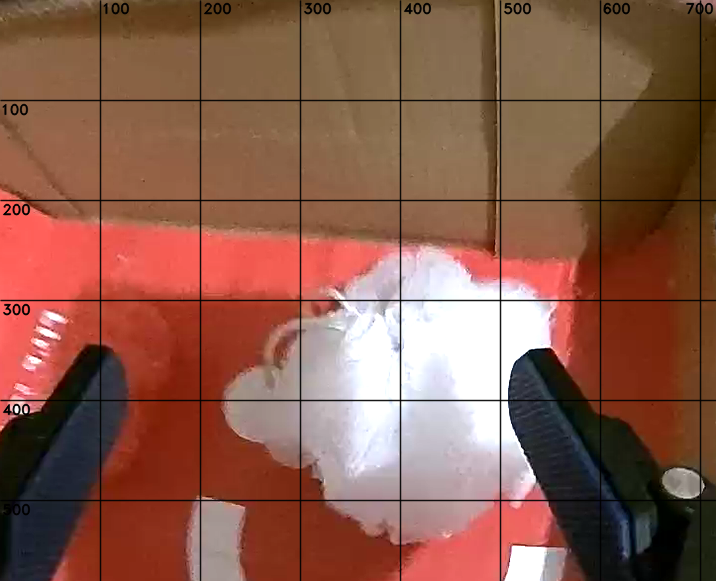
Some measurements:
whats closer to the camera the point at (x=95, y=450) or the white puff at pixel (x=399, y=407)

The point at (x=95, y=450).

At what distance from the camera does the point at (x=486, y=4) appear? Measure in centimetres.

14.4 cm.

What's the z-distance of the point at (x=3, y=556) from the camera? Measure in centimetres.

6.4 cm.

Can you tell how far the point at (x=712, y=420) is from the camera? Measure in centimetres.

14.8 cm.

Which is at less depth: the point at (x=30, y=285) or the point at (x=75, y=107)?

The point at (x=75, y=107).

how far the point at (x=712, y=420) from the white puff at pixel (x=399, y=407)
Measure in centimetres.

9.0 cm.

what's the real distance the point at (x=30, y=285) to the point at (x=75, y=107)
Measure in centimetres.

11.8 cm.

